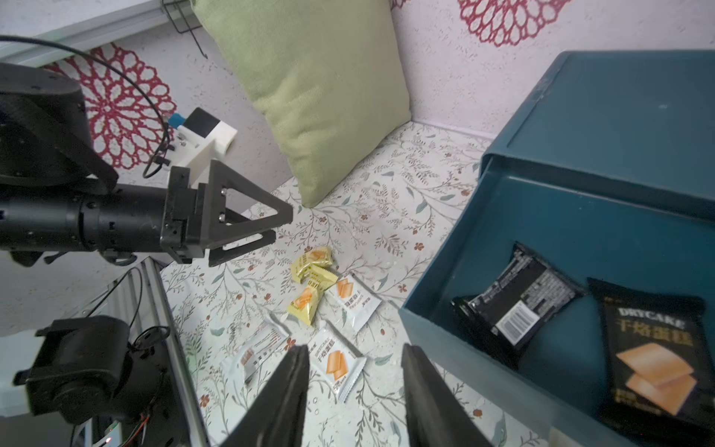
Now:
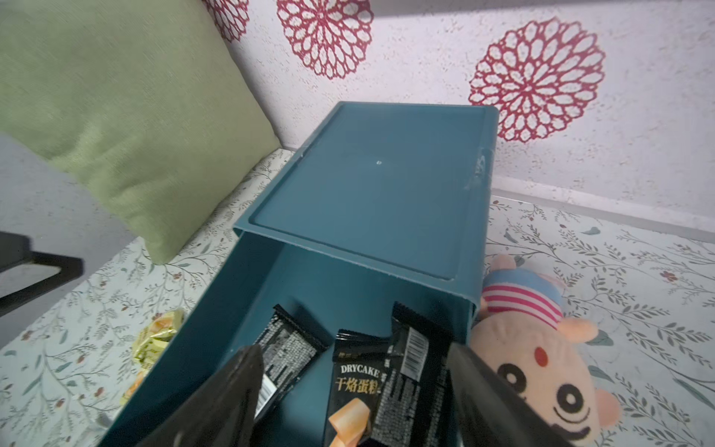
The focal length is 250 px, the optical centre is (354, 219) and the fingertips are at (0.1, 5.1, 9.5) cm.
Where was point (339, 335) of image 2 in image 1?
[591, 283]
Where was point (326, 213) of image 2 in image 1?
[601, 147]
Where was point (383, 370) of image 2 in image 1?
[692, 323]
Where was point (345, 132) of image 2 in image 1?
[584, 78]
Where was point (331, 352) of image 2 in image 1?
[590, 297]
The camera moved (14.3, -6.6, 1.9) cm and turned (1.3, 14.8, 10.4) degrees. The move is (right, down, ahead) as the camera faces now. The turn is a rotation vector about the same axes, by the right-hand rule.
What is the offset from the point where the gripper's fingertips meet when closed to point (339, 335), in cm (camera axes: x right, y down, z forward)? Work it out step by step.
Match in image 1: (591, 283)
Lens distortion: small
With the camera's turn undone = (591, 283) rotated by (-1.3, -14.8, -10.4) degrees = (498, 246)
Disparity in x = 498 - 339 = 159 px
Pixels from centre = 498 - 354 = 144 px
Depth = (focal length × move right - pixels from centre × move ahead) / disparity = (250 × 14.3 - 144 × 1.9) / 159 = (3575 - 273.6) / 159 = 3301.4 / 159 = 20.8 cm
Right of the camera ≈ -1.2 cm
Down from the camera ≈ 9.0 cm
Offset = (right, down, depth) - fingertips = (-1.2, 9.0, 20.8) - (0.1, 5.1, 9.5) = (-1.3, 3.9, 11.3) cm
If I closed now, would that point be between the fingertips? no
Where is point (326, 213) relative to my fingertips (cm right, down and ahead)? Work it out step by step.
Match in image 1: (601, 147)
Lens distortion: small
With the camera's turn undone = (601, 147) rotated by (-1.3, -14.8, -10.4) degrees = (484, 135)
Disparity in x = 484 - 326 = 158 px
Pixels from centre = 484 - 354 = 130 px
Depth = (focal length × move right - pixels from centre × move ahead) / disparity = (250 × 14.3 - 130 × 1.9) / 158 = (3575 - 247) / 158 = 3328 / 158 = 21.1 cm
Right of the camera = (x - centre x) × depth / focal length = (326 - 354) × 21.1 / 250 = -2.4 cm
Down from the camera = (y - centre y) × depth / focal length = (213 - 219) × 21.1 / 250 = -0.5 cm
Offset = (right, down, depth) - fingertips = (-2.4, -0.5, 21.1) - (0.1, 5.1, 9.5) = (-2.5, -5.6, 11.6) cm
If I closed now, would that point be between the fingertips? no
